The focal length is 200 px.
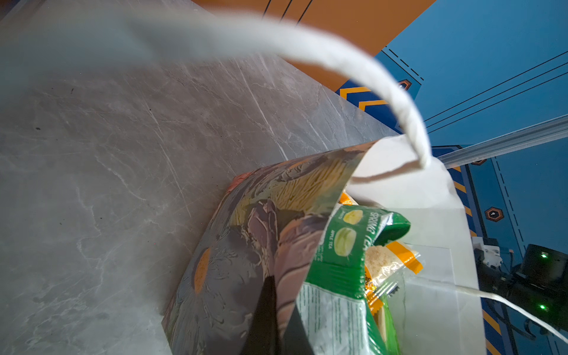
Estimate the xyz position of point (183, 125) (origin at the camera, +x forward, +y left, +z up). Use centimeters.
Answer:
(34.1, 16.3, 7.8)

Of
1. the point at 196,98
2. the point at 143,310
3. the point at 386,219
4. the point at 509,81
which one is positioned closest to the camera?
the point at 386,219

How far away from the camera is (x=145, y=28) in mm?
356

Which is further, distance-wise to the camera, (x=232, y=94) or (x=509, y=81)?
(x=509, y=81)

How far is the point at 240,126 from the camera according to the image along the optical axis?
15.60 inches

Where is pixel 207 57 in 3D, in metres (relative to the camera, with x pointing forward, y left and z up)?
(0.403, 0.145, 0.222)

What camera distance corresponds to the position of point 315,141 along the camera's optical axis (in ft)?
1.605

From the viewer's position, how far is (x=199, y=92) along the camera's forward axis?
373 mm

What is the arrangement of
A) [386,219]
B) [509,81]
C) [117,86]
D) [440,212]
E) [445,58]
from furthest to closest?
1. [509,81]
2. [445,58]
3. [117,86]
4. [440,212]
5. [386,219]

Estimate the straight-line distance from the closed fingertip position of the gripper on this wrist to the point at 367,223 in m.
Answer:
0.062

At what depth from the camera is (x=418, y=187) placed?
0.573 feet

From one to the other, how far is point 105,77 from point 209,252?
1.053ft

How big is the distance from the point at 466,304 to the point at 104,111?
0.477m

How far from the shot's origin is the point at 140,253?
264 mm

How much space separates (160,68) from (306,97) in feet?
1.077

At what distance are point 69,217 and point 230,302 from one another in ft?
0.857

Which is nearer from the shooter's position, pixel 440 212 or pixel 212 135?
pixel 440 212

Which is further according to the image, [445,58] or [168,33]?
[445,58]

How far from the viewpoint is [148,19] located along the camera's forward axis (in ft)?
1.195

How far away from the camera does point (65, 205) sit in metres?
0.243

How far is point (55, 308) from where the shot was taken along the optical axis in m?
0.216

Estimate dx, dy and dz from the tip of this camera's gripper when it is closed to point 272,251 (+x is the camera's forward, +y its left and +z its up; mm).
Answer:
(1, 3, 16)

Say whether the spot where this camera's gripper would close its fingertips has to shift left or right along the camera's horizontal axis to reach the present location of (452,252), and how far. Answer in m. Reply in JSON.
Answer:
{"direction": "right", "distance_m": 0.160}

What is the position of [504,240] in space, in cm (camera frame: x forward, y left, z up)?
(70.9, -80.9, -22.2)

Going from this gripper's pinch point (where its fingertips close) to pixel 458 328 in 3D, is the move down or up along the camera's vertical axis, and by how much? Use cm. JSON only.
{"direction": "down", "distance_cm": 7.6}

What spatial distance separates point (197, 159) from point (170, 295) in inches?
7.48
